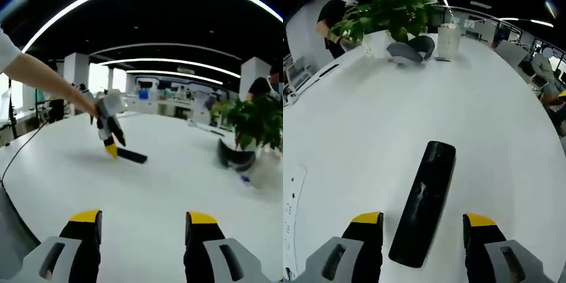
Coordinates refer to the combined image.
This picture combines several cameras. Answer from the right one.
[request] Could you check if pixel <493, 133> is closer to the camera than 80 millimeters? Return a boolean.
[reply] false
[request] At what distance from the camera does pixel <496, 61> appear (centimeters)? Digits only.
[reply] 44.8
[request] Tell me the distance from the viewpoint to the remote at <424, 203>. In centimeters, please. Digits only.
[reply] 11.6
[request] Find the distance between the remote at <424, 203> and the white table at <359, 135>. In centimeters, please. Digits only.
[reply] 14.1
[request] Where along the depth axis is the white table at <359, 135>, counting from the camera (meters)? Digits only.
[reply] 0.180
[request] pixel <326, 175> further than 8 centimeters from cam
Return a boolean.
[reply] true
